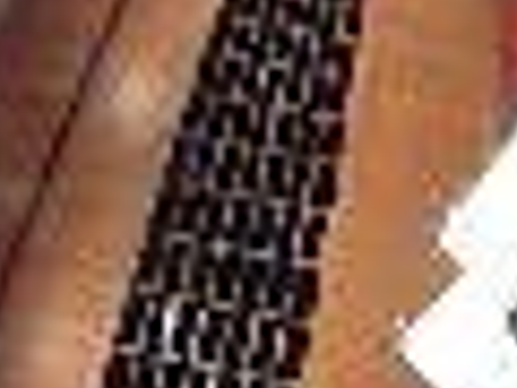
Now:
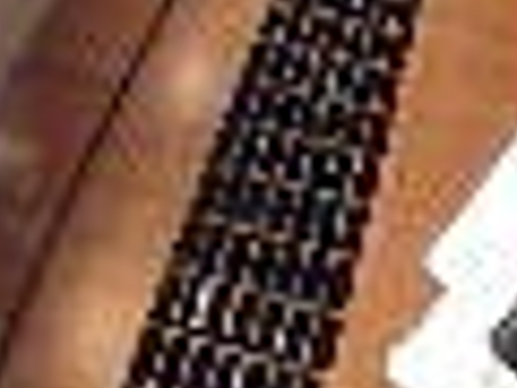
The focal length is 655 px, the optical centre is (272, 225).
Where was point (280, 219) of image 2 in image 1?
[239, 232]
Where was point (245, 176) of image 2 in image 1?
[201, 191]
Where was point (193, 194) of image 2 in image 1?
[150, 210]
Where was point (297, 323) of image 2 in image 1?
[264, 334]
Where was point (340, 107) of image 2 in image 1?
[292, 117]
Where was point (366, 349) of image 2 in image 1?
[344, 351]
